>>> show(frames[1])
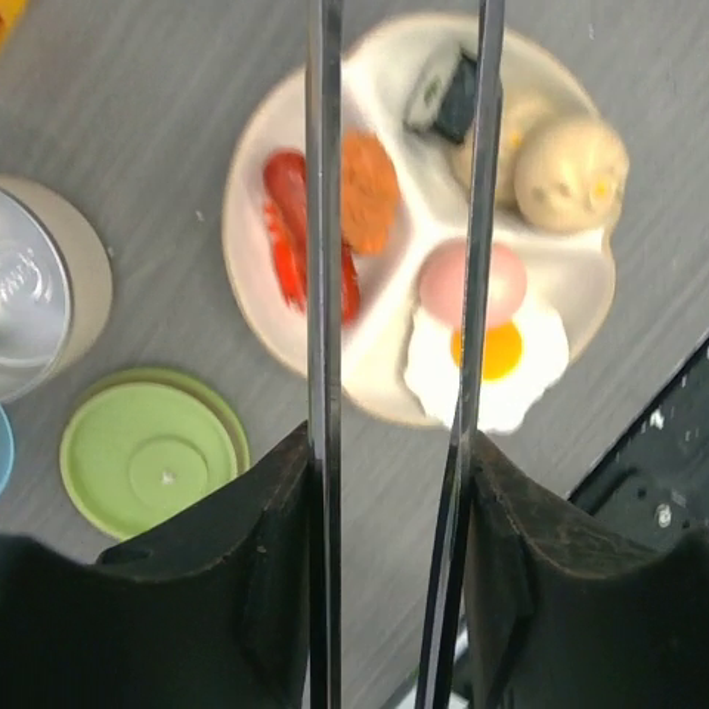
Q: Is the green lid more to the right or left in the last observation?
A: Left.
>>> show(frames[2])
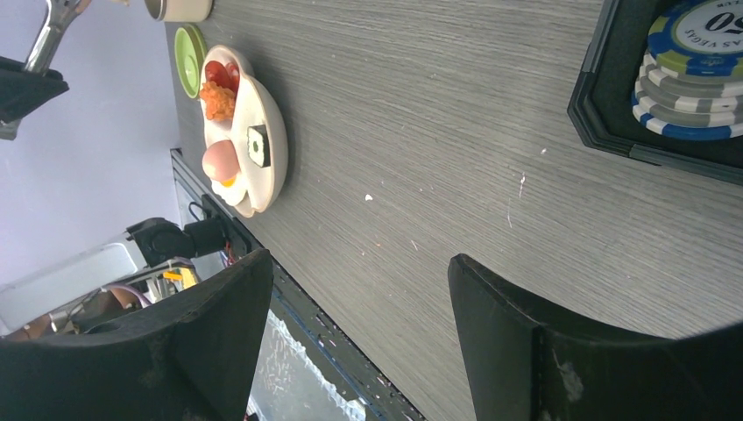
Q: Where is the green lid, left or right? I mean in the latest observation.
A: Left.
